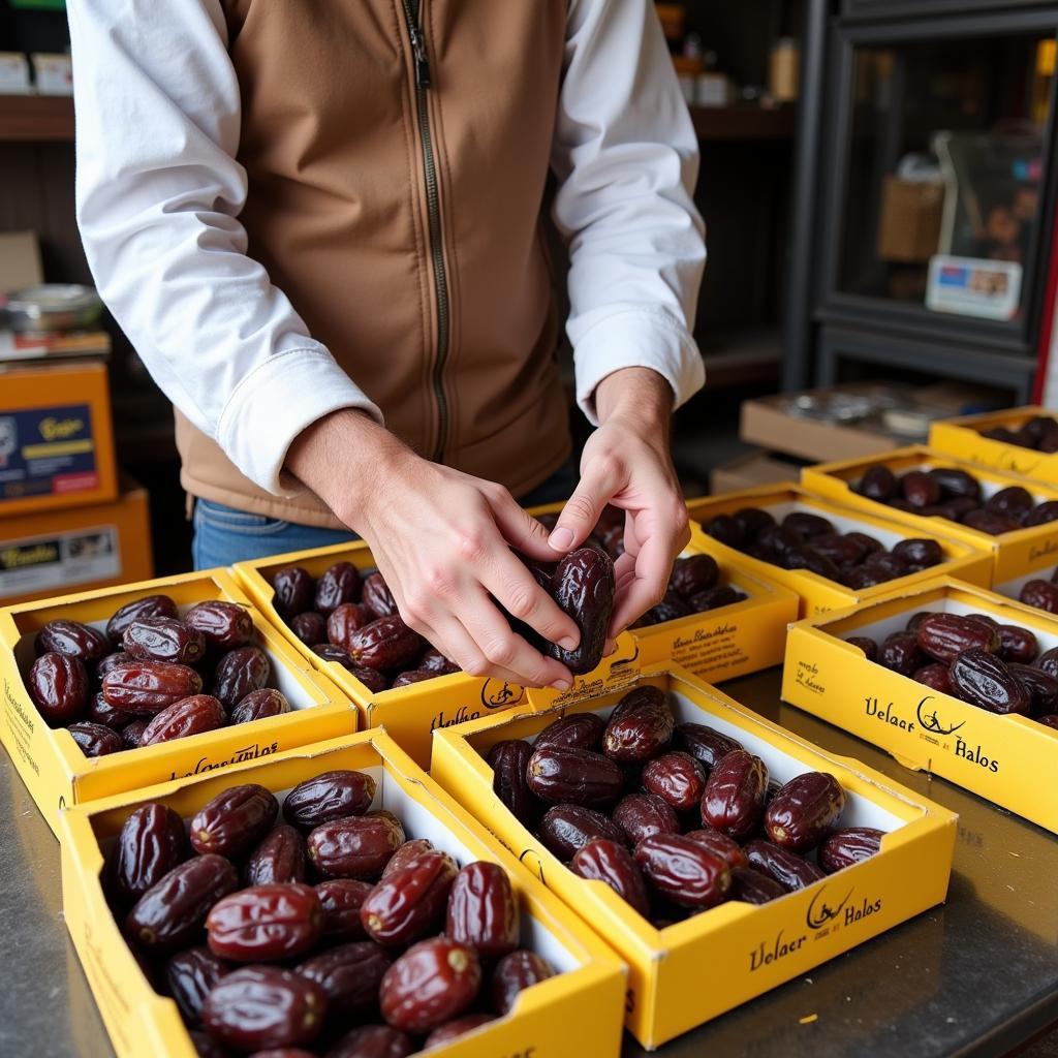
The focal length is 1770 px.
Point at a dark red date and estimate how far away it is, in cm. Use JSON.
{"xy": [266, 923], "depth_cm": 67.8}
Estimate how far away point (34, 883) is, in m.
0.775
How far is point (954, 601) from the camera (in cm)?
99.3
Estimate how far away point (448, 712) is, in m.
0.857
